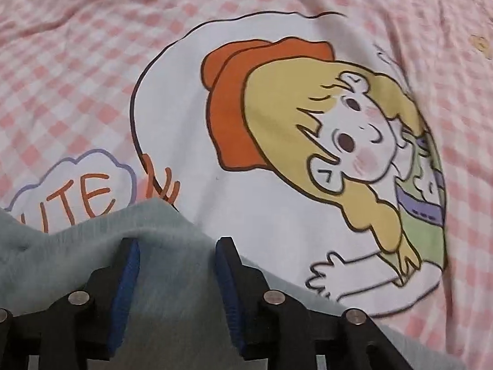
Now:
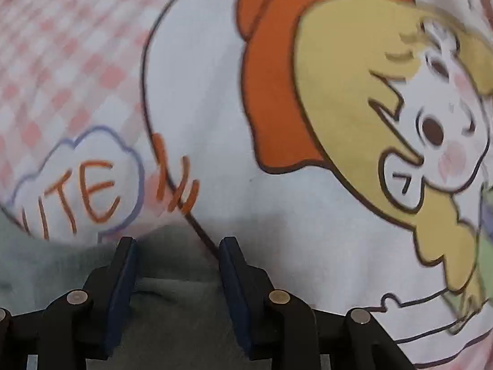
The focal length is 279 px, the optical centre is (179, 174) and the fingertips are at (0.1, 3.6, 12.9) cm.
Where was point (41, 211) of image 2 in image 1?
[43, 212]
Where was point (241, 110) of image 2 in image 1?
[208, 132]
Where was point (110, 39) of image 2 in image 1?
[101, 87]
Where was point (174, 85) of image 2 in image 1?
[157, 121]
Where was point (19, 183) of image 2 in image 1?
[19, 193]
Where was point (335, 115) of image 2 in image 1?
[273, 135]
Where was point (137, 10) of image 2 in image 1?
[123, 67]
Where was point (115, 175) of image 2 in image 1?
[111, 183]
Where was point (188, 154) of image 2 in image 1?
[170, 166]
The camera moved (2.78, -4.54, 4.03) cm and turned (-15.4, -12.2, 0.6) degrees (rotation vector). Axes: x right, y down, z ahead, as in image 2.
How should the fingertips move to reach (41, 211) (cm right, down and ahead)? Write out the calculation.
Match in image 1: (43, 212)
Lens distortion: significant, but it mostly cancels in the depth
With the camera's turn undone = (43, 212) rotated by (15.4, 12.2, -0.6) degrees = (111, 137)
Parallax in y = 137 - 211 = -74 px
Pixels from centre = 137 - 174 = -37 px
Depth = (focal length × move down - pixels from centre × move ahead) / parallax = (279 × (-4.54) - (-37) × 4.03) / (-74) = (-1266.66 - (-149.11)) / (-74) = -1117.55 / (-74) = 15.1 cm
Right of the camera ≈ -8.3 cm
Down from the camera ≈ 2.2 cm
Offset = (right, down, depth) - fingertips = (-8.3, 2.2, 15.1) - (0.1, 3.6, 12.9) = (-8.4, -1.4, 2.2) cm
Is that point where the fingertips would close? no
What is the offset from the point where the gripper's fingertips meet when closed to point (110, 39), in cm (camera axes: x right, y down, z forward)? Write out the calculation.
Match in image 1: (101, 87)
Lens distortion: significant, but it mostly cancels in the depth
With the camera's turn undone = (101, 87) rotated by (15.4, 12.2, -0.6) degrees = (155, 1)
Parallax in x = 155 - 110 = 45 px
Pixels from centre = 155 - 179 = -24 px
Depth = (focal length × move right - pixels from centre × move ahead) / parallax = (279 × 2.78 - (-24) × 4.03) / 45 = (775.62 - (-96.72)) / 45 = 872.34 / 45 = 19.4 cm
Right of the camera ≈ -5.4 cm
Down from the camera ≈ -10.5 cm
Offset = (right, down, depth) - fingertips = (-5.4, -10.5, 19.4) - (0.1, 3.6, 12.9) = (-5.5, -14.1, 6.5) cm
Is that point where the fingertips would close? no
